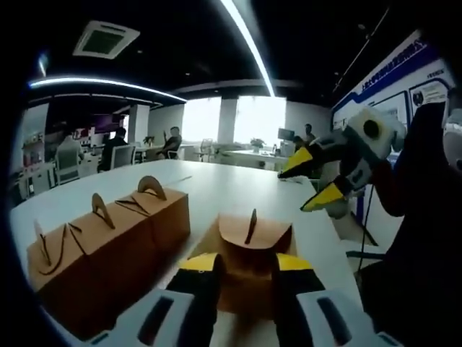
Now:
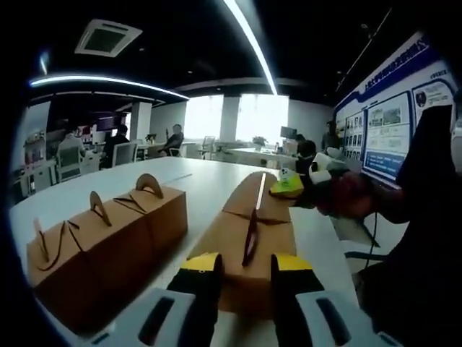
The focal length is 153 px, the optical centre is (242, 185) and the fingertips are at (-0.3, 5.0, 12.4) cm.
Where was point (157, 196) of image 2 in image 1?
[160, 199]
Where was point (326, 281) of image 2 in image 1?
[327, 281]
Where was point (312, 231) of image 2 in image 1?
[313, 232]
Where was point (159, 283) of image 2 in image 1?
[161, 284]
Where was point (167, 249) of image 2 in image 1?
[169, 252]
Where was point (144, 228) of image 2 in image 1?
[147, 230]
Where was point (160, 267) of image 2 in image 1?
[164, 269]
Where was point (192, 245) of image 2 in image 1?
[193, 247]
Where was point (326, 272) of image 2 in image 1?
[327, 271]
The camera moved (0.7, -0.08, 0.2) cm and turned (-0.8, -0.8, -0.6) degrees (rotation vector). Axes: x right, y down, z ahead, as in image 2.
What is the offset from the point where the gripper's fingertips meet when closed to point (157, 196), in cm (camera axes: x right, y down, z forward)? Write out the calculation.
Match in image 1: (160, 199)
Lens distortion: too large to triangulate
Estimated depth ≈ 20.8 cm
Right of the camera ≈ -13.0 cm
Down from the camera ≈ 1.7 cm
Offset = (right, down, depth) - fingertips = (-13.0, 1.7, 20.8) - (-0.3, 5.0, 12.4) = (-12.7, -3.3, 8.4) cm
Would closing now pinch that exact spot? no
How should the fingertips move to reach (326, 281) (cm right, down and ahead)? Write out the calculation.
Match in image 1: (327, 281)
Lens distortion: too large to triangulate
Estimated depth ≈ 17.2 cm
Right of the camera ≈ 12.8 cm
Down from the camera ≈ 14.5 cm
Offset = (right, down, depth) - fingertips = (12.8, 14.5, 17.2) - (-0.3, 5.0, 12.4) = (13.1, 9.5, 4.8) cm
Would closing now pinch that exact spot? no
